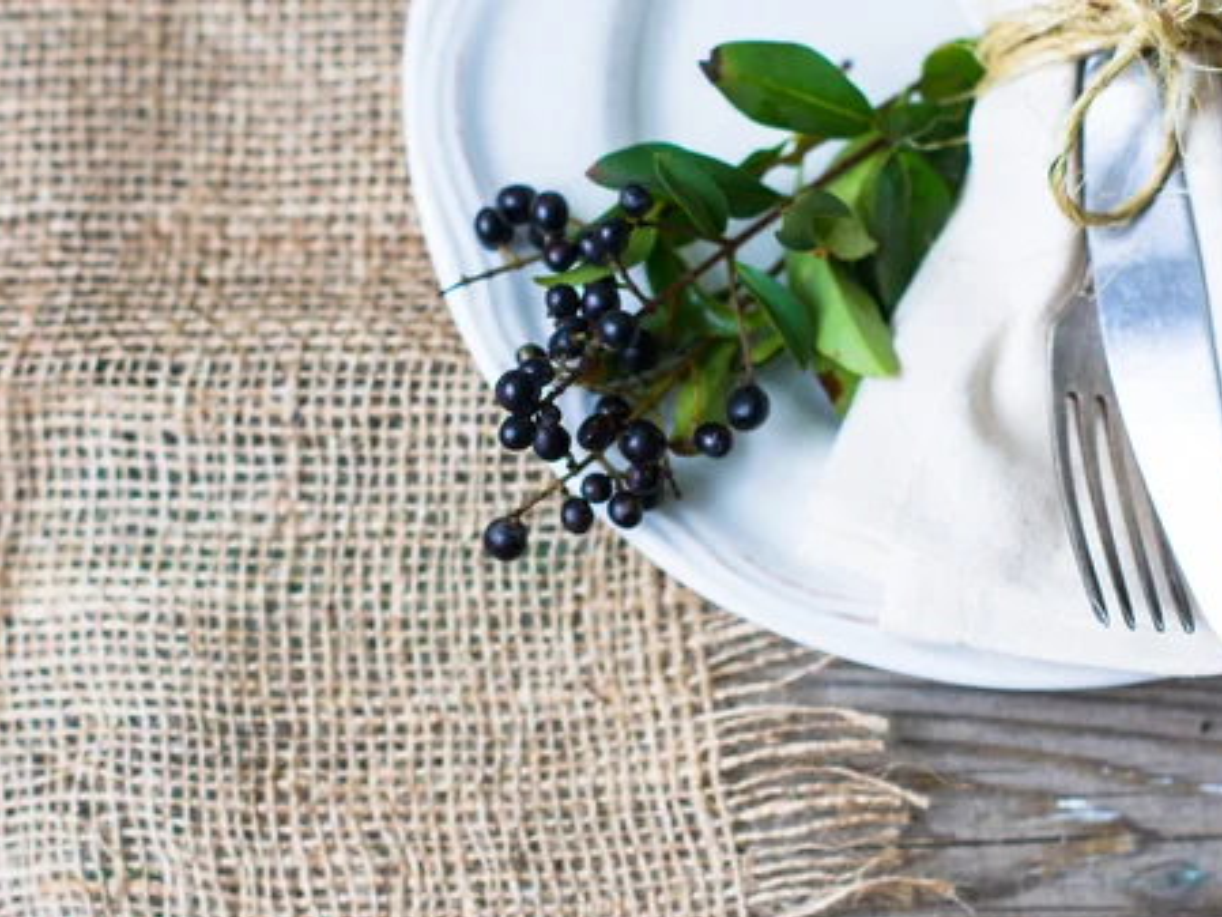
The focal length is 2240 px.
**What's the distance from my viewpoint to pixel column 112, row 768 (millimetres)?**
roughly 526 mm

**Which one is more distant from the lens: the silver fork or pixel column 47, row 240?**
pixel column 47, row 240

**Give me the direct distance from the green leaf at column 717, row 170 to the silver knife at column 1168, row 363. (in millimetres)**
roughly 102 mm

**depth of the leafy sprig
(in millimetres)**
roughly 494 mm

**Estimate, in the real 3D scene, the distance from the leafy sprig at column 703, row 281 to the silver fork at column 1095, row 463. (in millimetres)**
roughly 96 mm

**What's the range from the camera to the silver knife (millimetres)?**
roughly 460 mm

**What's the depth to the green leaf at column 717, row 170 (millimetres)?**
roughly 468 mm

